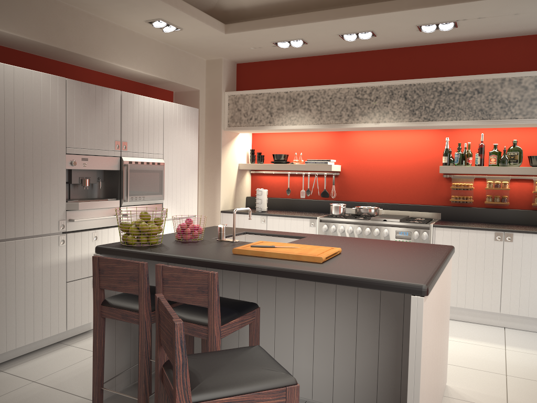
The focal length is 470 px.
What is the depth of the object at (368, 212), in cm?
579.0
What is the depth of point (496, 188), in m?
5.271
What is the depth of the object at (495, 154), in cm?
525.5
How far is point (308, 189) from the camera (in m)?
6.403
